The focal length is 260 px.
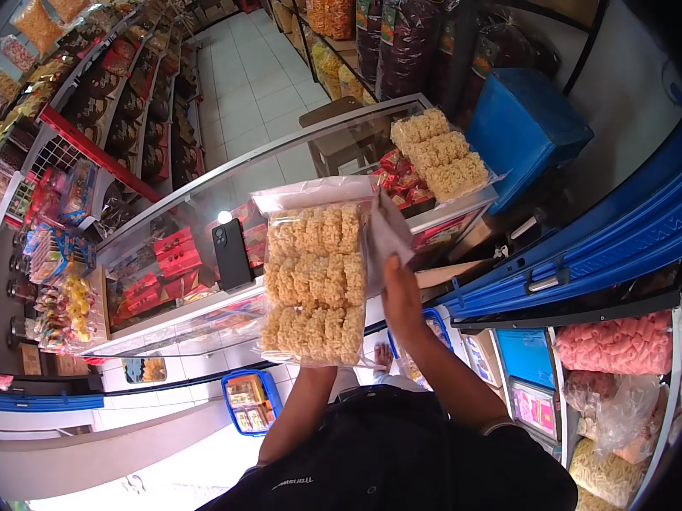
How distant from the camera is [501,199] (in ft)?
2.009

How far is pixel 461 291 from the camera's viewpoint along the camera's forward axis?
3.170 feet

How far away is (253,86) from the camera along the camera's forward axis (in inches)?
94.37

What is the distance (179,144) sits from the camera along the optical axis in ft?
6.038

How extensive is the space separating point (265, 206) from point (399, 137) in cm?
34.5

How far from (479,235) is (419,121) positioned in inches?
16.90

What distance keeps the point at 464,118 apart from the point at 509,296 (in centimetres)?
64.0

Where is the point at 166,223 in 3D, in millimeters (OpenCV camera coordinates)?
(-889, -165, 1119)

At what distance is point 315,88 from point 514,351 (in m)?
2.641

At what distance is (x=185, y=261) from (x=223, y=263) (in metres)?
0.152

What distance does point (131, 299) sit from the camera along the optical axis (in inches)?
23.06

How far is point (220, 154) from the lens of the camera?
6.927ft

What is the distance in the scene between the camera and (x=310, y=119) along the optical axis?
0.873 m

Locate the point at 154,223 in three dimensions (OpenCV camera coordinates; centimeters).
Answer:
(-90.9, -15.9, 104.2)

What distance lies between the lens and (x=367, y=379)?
1.430 metres

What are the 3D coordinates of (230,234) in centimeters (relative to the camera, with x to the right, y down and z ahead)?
(-25.4, -4.8, 56.4)

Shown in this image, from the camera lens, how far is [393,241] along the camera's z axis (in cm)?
30.4

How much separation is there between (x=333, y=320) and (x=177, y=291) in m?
0.492
